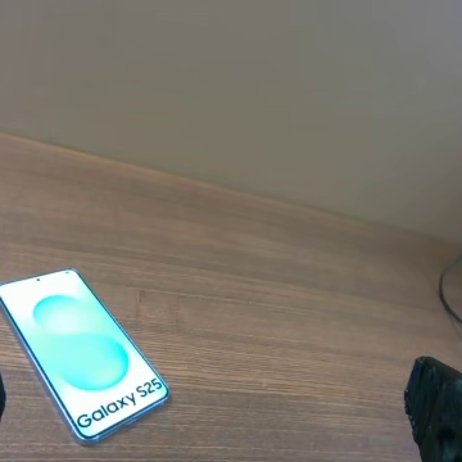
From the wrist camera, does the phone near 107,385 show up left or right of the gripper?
left
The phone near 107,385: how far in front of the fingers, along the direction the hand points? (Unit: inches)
5.3
